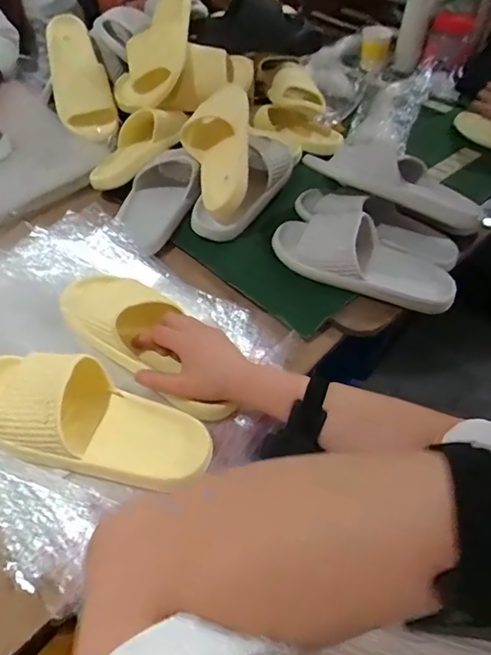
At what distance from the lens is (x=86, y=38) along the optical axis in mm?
946

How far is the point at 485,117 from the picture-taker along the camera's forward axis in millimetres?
1053

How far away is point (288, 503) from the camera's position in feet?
0.65

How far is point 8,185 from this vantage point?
2.970 feet

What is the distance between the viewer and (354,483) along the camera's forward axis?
19.9cm

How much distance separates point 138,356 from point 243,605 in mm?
420

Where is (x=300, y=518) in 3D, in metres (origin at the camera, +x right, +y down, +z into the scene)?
(0.022, 0.076, 0.196)

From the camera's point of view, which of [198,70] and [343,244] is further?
[198,70]

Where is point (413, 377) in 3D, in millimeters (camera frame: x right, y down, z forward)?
(494, 149, 1446)

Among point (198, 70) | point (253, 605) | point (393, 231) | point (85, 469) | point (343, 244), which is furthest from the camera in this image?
point (198, 70)

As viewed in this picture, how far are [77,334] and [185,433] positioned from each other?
189mm

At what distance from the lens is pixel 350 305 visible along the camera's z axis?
686mm

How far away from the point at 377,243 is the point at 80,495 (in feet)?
1.71

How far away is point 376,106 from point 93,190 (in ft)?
2.23

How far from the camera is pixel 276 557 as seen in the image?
19.1cm

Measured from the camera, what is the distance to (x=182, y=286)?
0.67m

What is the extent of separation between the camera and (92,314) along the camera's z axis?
60.5cm

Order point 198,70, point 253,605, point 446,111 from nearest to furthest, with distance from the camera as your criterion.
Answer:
point 253,605 < point 198,70 < point 446,111

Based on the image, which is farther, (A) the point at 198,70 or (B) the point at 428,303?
(A) the point at 198,70

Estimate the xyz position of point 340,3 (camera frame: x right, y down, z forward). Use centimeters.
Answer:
(31.0, -105.9, 160.4)

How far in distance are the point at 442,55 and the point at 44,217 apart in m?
1.07

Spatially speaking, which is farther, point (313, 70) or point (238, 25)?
point (313, 70)

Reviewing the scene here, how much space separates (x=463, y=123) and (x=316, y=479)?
1.14 m
